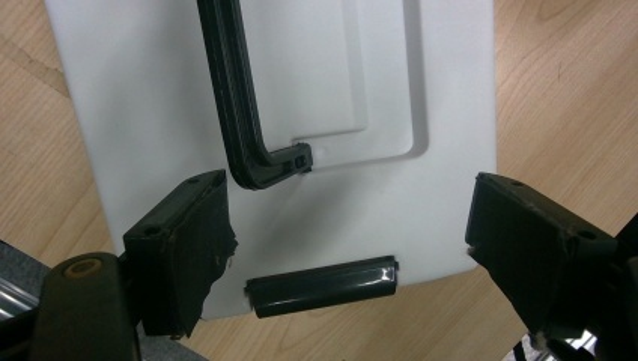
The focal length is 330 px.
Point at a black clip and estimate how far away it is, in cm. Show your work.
Pixel: (324, 286)
Edges: (249, 300), (395, 274)
Size in pixels = sqrt((395 - 249)**2 + (300 - 274)**2) = 148 px
Actual size ~ 6.8 cm
Depth = focal length * actual size / size in pixels = 330 * 6.8 / 148 = 15.2 cm
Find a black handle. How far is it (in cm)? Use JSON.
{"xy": [236, 97], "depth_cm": 9.5}
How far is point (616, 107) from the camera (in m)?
0.177
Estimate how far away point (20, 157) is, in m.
0.153
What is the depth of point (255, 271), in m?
0.148
